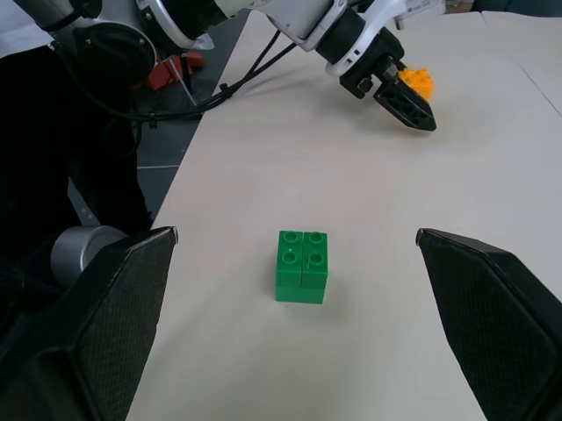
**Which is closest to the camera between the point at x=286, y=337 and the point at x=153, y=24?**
The point at x=286, y=337 is nearer.

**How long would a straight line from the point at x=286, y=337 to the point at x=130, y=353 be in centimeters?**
15.7 cm

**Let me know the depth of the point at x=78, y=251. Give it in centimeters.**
Approximately 36.5 cm.

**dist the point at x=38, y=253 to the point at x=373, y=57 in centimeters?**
The distance is about 38.3 cm.

